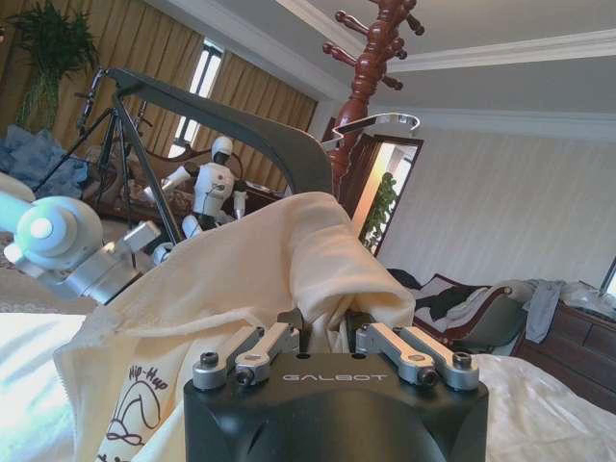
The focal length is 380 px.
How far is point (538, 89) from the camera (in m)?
3.21
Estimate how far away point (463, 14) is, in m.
2.81
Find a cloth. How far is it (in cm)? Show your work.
Location: (542, 303)
Endpoints: (536, 342), (546, 281)
Apparent size = √((546 - 536)² + (342 - 281)²) = 62 px
Real size ≈ 47.1 cm
Distance from the camera = focal length × real size / apparent size = 380 × 47.1 / 62 = 288.7 cm
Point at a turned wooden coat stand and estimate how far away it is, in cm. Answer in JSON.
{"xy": [383, 45], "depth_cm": 102.6}
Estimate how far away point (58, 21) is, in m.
3.57
